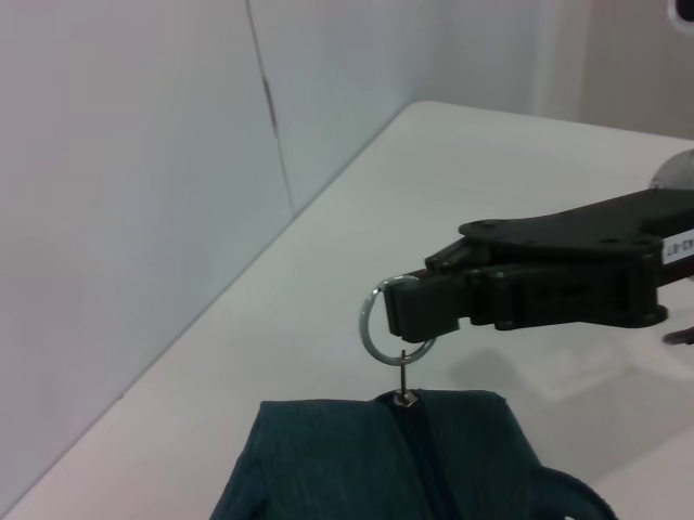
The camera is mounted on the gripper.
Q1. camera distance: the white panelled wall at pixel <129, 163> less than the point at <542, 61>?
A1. yes

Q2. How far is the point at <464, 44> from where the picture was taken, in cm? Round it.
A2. 85 cm

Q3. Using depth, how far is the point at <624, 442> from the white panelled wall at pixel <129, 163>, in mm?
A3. 366 mm

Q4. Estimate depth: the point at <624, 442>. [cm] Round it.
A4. 42 cm

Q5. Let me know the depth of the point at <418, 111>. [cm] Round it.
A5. 76 cm

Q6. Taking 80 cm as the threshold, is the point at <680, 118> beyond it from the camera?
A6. yes

